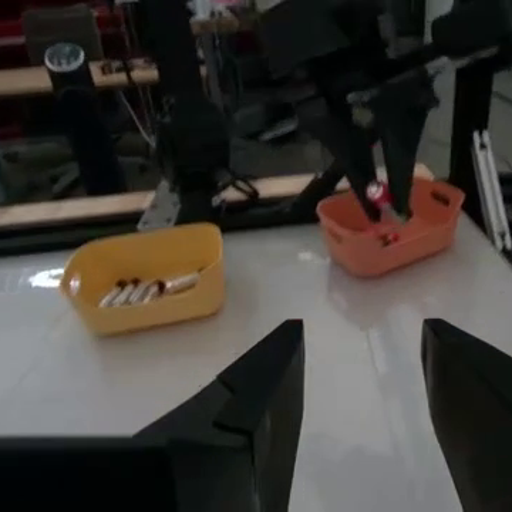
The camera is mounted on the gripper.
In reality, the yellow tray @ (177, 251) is 15.2 cm wide.
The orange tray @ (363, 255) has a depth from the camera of 48.1 cm.
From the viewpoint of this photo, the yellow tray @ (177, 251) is 50.5 cm away.
